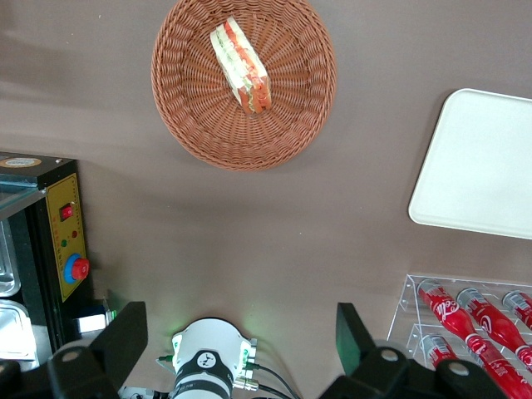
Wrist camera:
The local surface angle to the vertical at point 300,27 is 32°.
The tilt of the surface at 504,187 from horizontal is 0°.
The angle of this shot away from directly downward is 21°.
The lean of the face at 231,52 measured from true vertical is 40°.
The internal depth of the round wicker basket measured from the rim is 4.3 centimeters.
